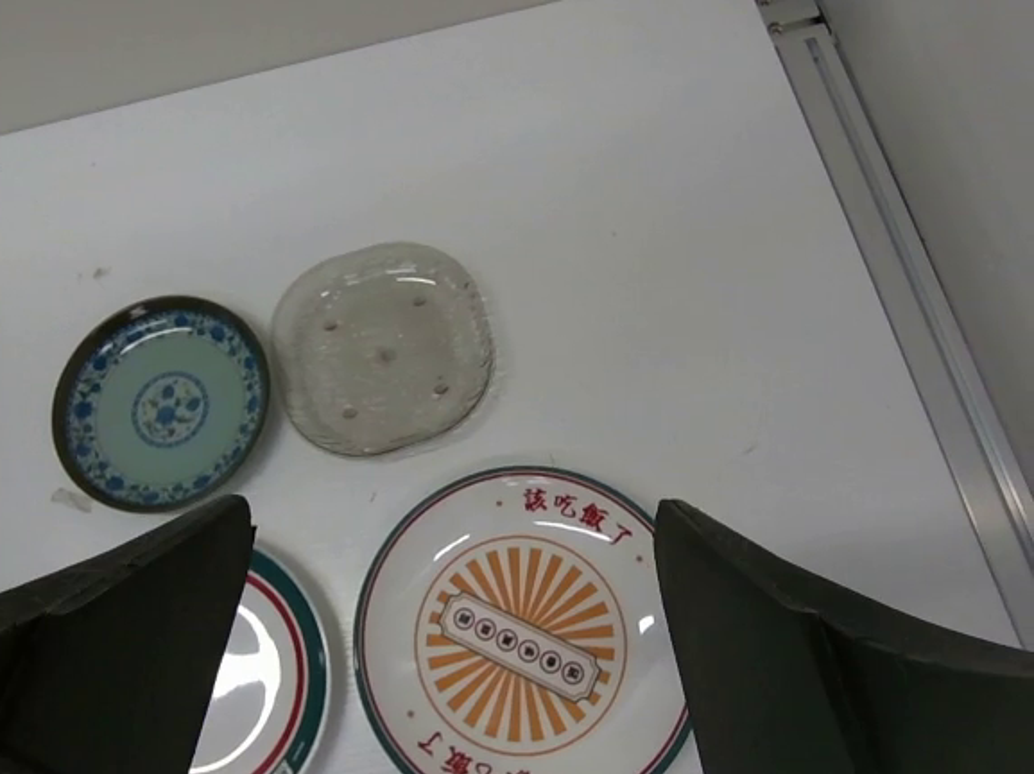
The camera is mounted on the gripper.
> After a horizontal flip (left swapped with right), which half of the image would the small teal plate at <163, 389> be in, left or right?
right
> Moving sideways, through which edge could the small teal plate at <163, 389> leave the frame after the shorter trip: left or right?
left
